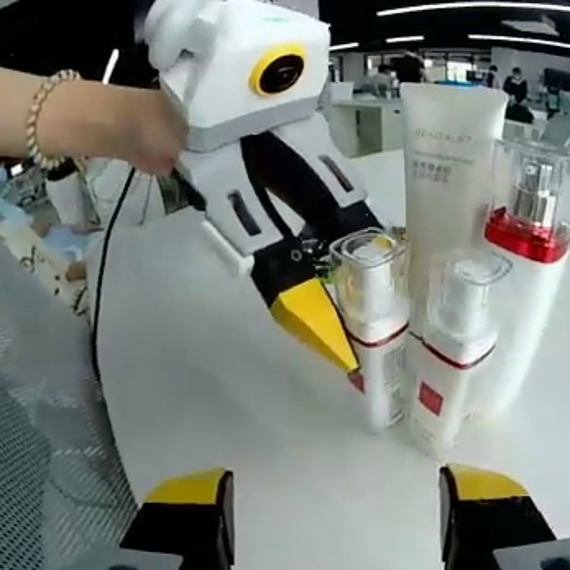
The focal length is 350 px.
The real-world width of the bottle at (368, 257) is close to 0.03 m.
